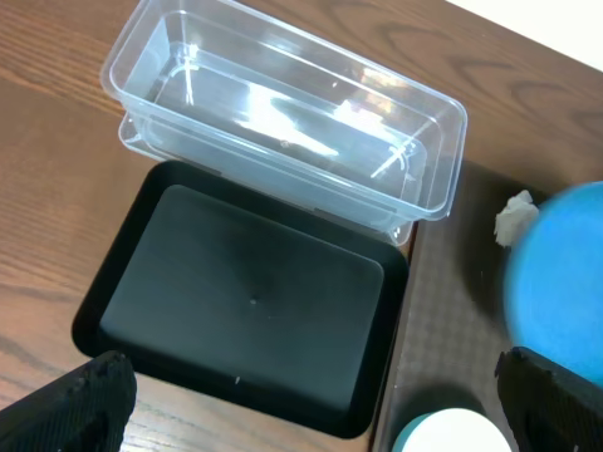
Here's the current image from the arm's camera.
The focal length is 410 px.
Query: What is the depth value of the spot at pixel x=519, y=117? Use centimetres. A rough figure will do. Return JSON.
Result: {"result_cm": 54}
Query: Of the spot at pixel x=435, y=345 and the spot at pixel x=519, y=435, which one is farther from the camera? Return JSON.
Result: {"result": "spot at pixel x=435, y=345"}
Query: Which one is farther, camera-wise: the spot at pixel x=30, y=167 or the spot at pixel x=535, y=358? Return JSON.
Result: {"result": "spot at pixel x=30, y=167"}
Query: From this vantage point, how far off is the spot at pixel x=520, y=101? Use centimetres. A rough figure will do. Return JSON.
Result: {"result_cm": 55}
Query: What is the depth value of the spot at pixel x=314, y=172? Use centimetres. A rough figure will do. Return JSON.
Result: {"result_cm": 35}
